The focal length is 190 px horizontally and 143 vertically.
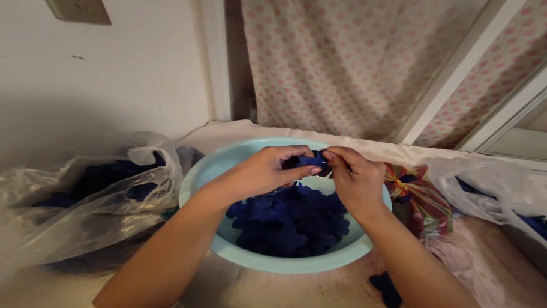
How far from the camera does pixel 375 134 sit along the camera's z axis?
0.907m

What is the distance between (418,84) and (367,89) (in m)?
0.196

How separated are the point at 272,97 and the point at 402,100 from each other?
1.809 feet

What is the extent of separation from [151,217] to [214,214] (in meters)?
0.162

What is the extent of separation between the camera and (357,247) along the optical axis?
9.40 inches

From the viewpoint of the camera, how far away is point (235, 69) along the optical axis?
82.8cm

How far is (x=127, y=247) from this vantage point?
291mm

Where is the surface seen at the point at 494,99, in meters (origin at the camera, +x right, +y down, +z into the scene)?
(0.886, -0.291, 0.650)

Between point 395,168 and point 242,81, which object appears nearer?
point 395,168

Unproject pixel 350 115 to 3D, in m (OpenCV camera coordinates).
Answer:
(0.367, -0.242, 0.843)

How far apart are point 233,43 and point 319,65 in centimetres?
35.4

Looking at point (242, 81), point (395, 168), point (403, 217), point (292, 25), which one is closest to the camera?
point (403, 217)

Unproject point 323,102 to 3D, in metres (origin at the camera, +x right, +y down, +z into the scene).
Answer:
(0.217, -0.297, 0.776)

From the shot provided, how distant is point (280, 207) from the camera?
0.351 meters

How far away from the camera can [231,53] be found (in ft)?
2.531

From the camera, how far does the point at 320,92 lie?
0.731 metres

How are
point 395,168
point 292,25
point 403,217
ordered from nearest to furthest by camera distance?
point 403,217 → point 395,168 → point 292,25

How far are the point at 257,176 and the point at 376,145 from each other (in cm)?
66.5

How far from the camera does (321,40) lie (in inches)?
24.92

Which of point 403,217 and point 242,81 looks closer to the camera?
point 403,217

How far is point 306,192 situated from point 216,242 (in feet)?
0.744

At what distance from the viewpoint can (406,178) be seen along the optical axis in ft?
1.454

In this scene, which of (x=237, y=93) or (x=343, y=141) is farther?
(x=237, y=93)
